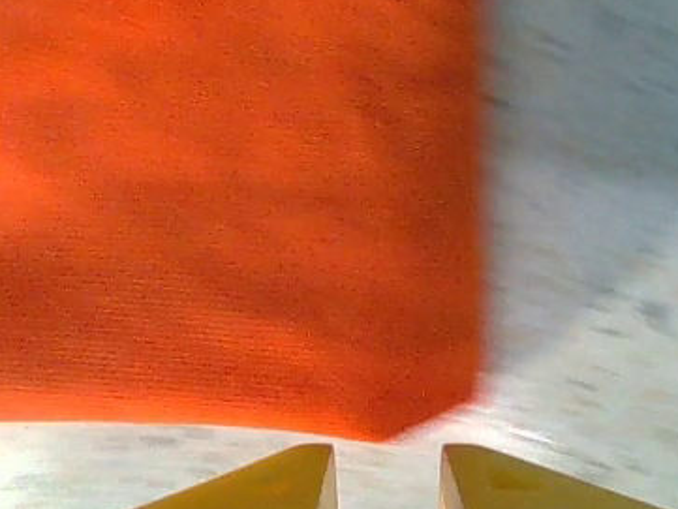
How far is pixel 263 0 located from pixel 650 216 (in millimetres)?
77

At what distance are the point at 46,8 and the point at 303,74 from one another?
0.05 m

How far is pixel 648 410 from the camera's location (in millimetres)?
140

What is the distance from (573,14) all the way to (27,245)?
0.352 feet

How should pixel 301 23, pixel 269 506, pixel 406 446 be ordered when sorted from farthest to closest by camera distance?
pixel 406 446
pixel 301 23
pixel 269 506

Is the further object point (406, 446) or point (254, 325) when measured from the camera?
point (406, 446)

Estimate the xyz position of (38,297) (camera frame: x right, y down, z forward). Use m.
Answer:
(-0.056, 0.008, 0.141)

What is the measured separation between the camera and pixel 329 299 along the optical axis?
131mm

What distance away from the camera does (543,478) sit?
79 millimetres

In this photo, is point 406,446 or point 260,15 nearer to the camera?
point 260,15

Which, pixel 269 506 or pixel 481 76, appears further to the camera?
pixel 481 76

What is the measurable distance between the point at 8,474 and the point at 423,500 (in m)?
0.10

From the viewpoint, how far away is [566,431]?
146 millimetres

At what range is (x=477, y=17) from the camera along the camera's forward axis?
0.388 feet

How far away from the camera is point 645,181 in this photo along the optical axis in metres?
0.13

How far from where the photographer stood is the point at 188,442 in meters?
0.17

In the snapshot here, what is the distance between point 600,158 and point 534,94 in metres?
0.02

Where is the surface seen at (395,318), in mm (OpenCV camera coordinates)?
(10, 11, 130)

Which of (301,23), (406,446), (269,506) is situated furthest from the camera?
(406,446)

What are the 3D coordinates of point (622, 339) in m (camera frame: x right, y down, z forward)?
(0.053, 0.016, 0.137)

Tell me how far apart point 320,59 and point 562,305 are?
64 millimetres

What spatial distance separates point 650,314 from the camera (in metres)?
0.13

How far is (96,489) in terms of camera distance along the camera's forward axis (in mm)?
182
